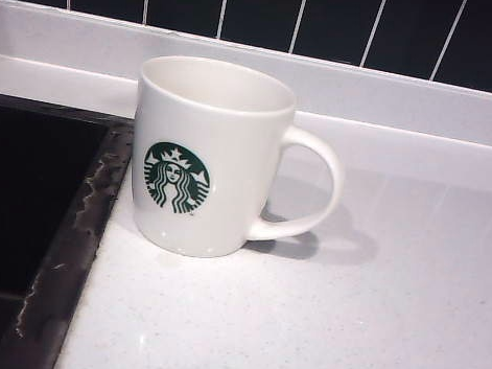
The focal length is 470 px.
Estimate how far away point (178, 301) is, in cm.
24.5
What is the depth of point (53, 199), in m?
0.436
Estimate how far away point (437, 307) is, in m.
0.278
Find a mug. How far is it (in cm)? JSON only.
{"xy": [215, 129], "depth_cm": 22.7}
